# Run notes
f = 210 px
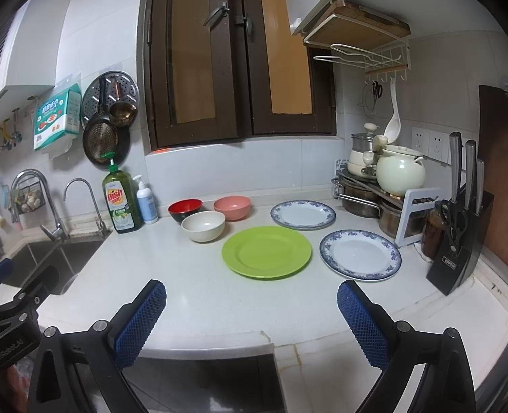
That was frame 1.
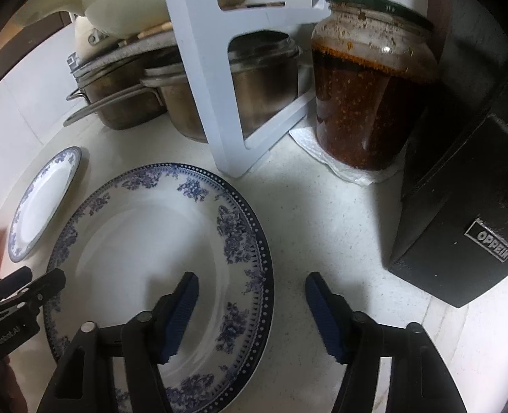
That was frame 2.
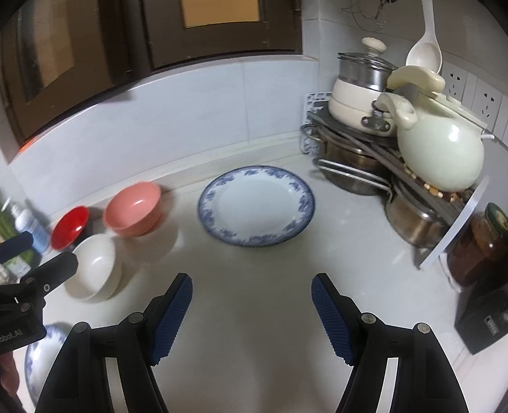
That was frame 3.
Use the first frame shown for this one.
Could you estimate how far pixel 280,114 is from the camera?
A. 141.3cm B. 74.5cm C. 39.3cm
B. 74.5cm
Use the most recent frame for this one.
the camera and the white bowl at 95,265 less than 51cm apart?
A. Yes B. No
A. Yes
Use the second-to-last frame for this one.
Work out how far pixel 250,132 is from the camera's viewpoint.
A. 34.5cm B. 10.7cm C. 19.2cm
C. 19.2cm
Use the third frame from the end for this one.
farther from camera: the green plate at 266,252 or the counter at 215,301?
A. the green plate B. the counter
A. the green plate
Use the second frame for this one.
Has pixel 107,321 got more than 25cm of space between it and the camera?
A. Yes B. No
B. No
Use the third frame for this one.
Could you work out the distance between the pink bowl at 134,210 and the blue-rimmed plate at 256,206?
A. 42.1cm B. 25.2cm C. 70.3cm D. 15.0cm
B. 25.2cm
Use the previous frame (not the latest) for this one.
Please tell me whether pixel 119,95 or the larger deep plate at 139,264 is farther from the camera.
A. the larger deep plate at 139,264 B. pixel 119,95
B. pixel 119,95
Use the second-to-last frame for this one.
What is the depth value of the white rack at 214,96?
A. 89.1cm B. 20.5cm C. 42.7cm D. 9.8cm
D. 9.8cm
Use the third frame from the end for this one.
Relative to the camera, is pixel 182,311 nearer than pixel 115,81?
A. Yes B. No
A. Yes
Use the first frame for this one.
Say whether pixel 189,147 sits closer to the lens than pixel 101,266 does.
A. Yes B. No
B. No
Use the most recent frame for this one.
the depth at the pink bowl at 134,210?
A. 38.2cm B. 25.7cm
A. 38.2cm
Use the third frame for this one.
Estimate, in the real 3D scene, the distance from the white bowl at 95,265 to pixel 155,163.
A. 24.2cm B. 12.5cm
A. 24.2cm
